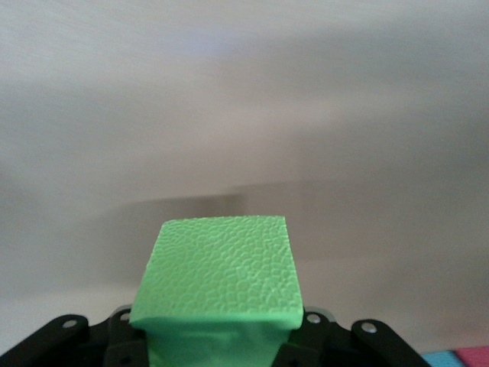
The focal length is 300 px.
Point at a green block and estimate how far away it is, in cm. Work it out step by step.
Position in the image: (219, 286)
Edge pixels: (137, 291), (299, 291)
Apparent size = 299 − 137 = 162 px
True size ≈ 5.9 cm
Depth = focal length × true size / apparent size = 300 × 5.9 / 162 = 10.9 cm
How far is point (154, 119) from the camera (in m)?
0.172
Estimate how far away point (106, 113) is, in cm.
16.9
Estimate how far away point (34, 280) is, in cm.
22.1
